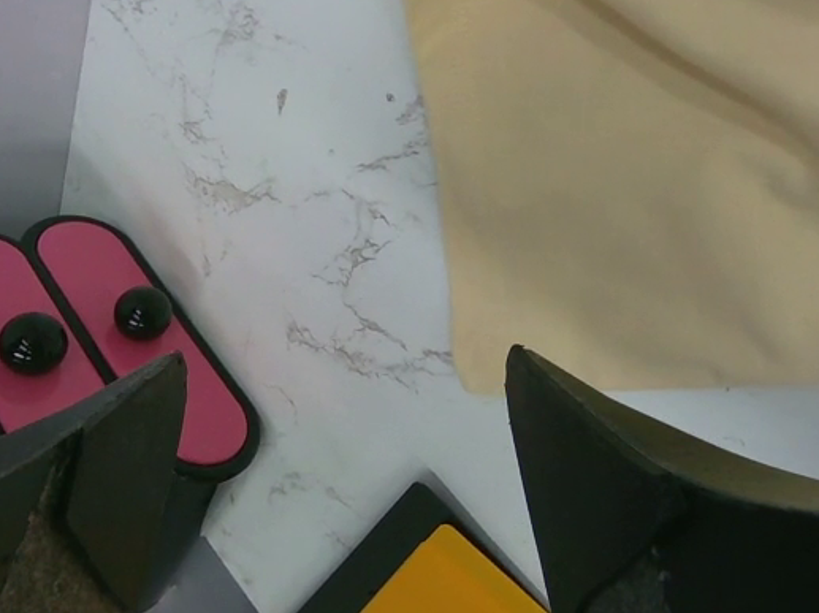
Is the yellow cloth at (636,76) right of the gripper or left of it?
right

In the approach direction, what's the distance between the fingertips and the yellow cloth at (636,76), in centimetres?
8.5

